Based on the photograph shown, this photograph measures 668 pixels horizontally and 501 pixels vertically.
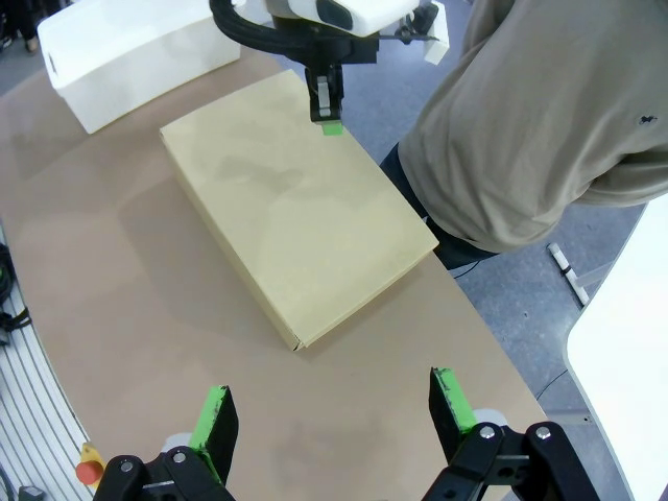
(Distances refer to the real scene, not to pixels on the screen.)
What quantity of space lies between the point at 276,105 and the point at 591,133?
1.446ft

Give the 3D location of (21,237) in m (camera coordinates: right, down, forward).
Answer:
(-0.524, -0.035, 0.490)

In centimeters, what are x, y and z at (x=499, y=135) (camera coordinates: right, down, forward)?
(26.5, -19.6, 54.7)

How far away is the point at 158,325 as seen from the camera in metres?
0.49

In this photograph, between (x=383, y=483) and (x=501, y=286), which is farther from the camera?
(x=501, y=286)

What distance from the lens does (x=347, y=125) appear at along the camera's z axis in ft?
6.09

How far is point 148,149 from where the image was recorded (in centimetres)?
57.8

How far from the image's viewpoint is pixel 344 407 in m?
0.50

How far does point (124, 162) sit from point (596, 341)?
917 millimetres

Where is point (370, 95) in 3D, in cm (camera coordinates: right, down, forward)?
(20.3, -88.6, 195.0)

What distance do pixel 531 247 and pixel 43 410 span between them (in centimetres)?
193.3

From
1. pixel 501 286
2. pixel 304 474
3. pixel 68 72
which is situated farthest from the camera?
pixel 501 286

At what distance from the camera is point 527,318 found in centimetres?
156.4

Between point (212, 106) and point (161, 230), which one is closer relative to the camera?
point (212, 106)

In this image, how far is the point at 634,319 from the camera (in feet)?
2.10

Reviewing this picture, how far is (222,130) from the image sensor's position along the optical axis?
0.47m

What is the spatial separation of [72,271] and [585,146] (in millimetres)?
778

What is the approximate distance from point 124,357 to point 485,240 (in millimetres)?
673

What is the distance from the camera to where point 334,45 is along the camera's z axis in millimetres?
278

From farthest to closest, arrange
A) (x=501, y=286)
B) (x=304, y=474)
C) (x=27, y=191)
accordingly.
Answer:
(x=501, y=286), (x=27, y=191), (x=304, y=474)

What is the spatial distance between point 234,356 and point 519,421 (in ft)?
1.51

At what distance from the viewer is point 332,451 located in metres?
0.48
